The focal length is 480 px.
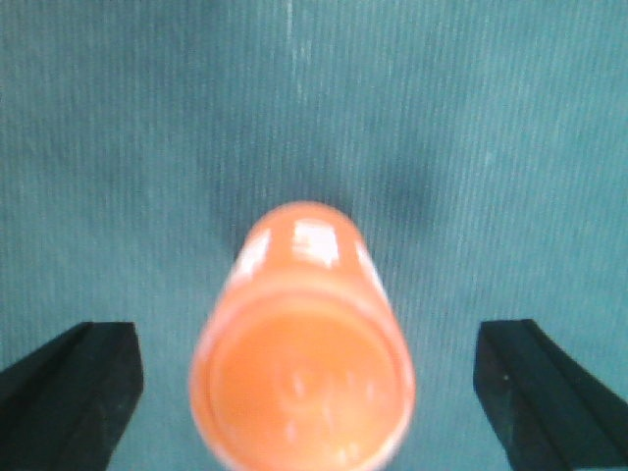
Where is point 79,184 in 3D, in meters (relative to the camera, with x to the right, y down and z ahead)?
(-0.078, -0.010, 0.172)

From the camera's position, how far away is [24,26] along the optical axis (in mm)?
160

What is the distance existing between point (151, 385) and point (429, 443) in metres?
0.110

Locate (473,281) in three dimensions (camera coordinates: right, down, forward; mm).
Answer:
(62, 25, 176)

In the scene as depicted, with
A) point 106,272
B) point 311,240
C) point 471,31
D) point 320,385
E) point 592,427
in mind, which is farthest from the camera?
point 106,272

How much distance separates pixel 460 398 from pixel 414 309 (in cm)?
4.1

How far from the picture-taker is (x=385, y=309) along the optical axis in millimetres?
106

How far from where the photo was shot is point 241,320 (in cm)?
10.2

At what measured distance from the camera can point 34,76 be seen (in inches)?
6.46

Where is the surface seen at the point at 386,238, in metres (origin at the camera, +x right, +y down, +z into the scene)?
(0.030, 0.009, 0.173)

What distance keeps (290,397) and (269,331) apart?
13mm

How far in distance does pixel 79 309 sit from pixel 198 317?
0.146 feet

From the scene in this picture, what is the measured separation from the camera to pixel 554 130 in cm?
16.4

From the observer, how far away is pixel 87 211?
0.571ft

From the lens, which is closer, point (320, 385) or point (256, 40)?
point (320, 385)

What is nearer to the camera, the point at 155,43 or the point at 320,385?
the point at 320,385

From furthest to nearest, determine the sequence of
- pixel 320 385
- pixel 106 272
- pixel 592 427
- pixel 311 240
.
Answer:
pixel 106 272
pixel 311 240
pixel 320 385
pixel 592 427

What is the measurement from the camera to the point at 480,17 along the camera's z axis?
6.19 inches

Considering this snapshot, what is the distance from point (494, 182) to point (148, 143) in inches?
4.73

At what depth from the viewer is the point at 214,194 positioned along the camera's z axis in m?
0.171

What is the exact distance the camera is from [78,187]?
172mm

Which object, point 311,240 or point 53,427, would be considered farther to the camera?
point 311,240

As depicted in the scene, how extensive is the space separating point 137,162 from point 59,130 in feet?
0.094
